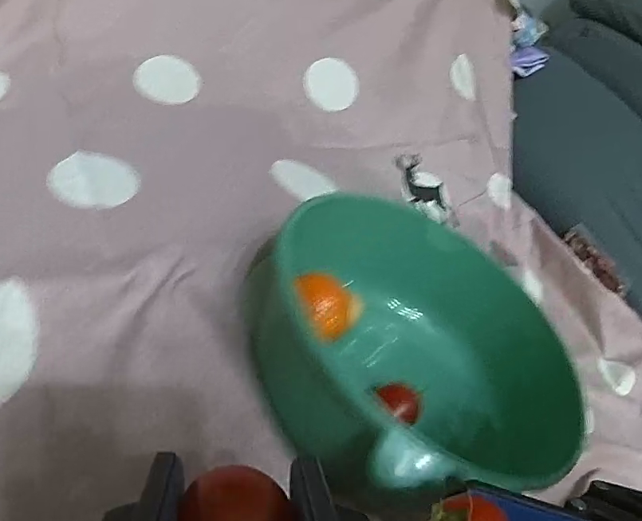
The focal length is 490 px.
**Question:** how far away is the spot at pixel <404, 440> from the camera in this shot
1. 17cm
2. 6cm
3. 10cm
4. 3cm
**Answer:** 1

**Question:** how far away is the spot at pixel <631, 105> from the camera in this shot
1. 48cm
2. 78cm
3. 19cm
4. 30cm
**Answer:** 2

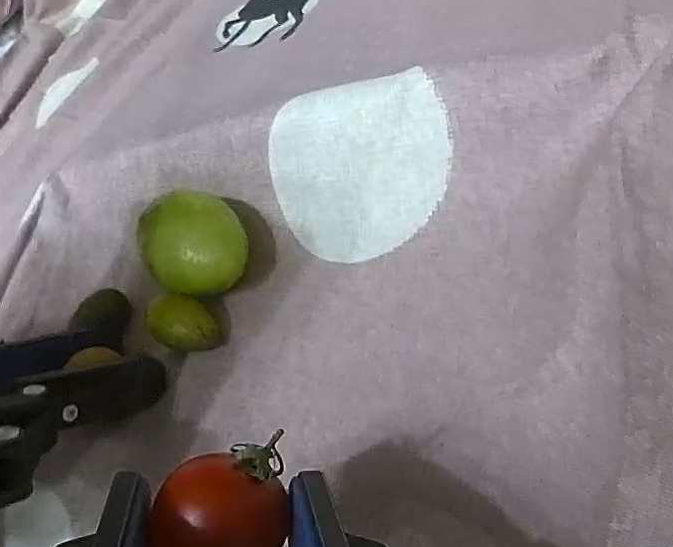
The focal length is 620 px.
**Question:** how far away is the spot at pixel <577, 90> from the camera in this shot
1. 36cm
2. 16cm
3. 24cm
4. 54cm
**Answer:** 2

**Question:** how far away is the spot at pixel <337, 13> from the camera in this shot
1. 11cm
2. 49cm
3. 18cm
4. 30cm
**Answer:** 4

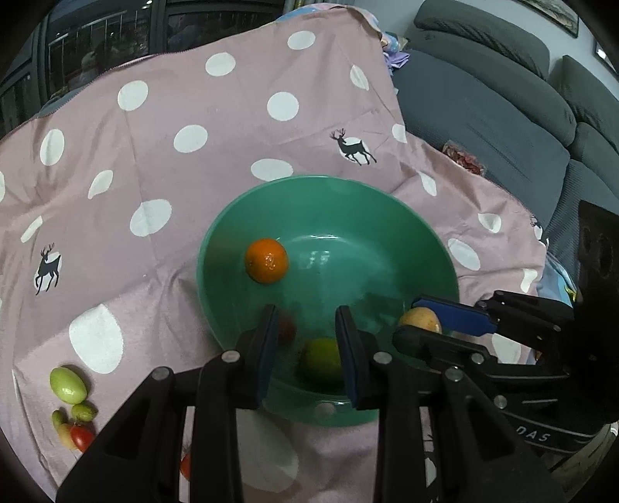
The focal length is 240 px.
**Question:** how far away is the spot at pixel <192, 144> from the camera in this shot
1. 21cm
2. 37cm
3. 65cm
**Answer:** 2

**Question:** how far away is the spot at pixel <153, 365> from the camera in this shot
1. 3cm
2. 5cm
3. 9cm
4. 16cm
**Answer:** 4

